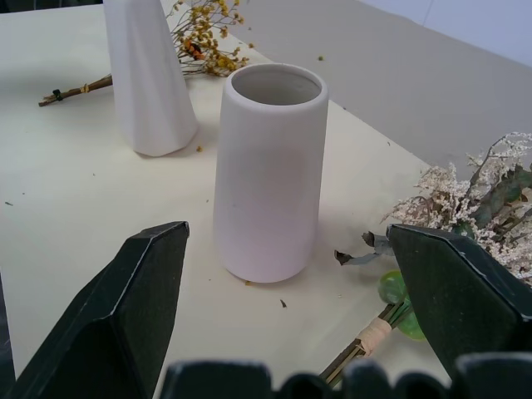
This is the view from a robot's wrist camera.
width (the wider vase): 0.066 meters
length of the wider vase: 0.146 meters
